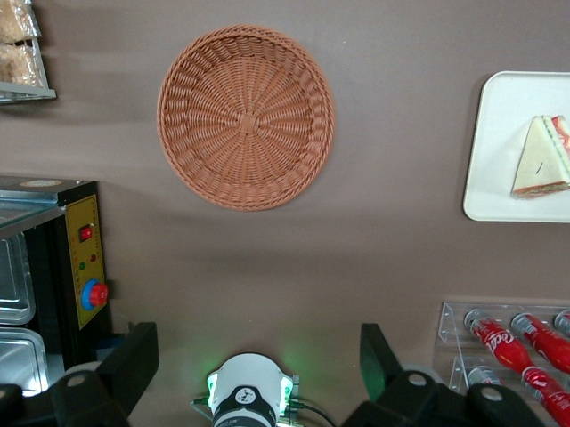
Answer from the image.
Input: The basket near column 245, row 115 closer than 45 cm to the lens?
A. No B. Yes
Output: A. No
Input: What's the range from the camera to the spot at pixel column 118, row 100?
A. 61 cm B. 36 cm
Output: A. 61 cm
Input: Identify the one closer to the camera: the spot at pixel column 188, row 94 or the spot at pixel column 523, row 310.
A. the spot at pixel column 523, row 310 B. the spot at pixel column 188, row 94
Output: B. the spot at pixel column 188, row 94
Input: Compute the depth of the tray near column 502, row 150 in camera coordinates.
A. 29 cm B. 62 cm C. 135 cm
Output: B. 62 cm
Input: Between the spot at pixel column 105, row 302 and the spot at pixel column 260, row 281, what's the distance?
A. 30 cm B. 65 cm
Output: A. 30 cm
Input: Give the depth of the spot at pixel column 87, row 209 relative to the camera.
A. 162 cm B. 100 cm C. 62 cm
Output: C. 62 cm
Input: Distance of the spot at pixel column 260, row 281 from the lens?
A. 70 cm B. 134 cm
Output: A. 70 cm
